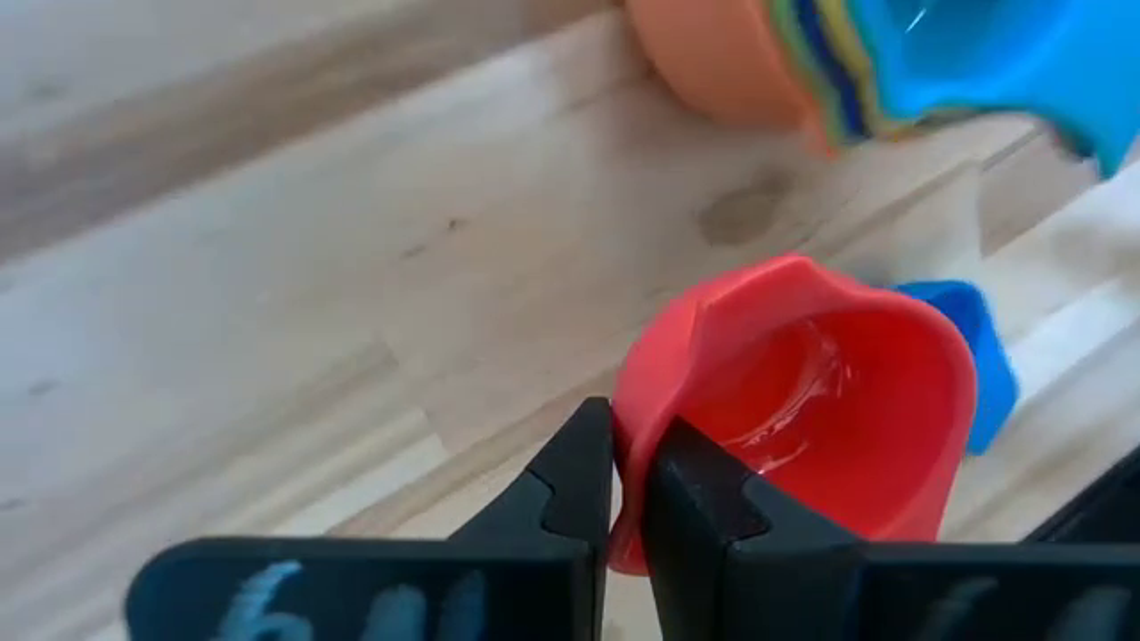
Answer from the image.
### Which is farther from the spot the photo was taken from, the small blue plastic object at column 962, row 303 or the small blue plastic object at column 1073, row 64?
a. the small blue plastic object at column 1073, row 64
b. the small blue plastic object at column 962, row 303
b

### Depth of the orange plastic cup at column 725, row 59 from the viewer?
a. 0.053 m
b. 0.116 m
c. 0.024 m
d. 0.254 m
b

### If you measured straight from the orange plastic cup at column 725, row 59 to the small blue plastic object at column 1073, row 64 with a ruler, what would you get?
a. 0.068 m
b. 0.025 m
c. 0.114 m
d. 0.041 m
a

